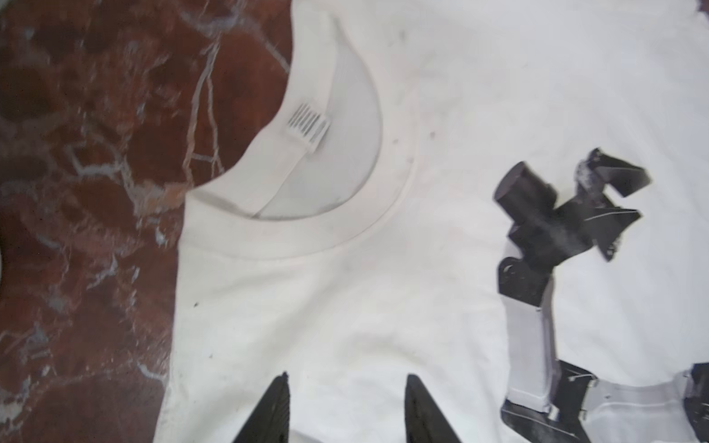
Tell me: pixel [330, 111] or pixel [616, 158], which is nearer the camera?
pixel [330, 111]

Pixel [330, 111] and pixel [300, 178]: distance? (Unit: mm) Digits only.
47

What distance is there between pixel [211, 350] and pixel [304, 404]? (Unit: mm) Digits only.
65

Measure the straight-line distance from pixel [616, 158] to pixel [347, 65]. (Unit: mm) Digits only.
215

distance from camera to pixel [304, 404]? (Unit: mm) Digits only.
188

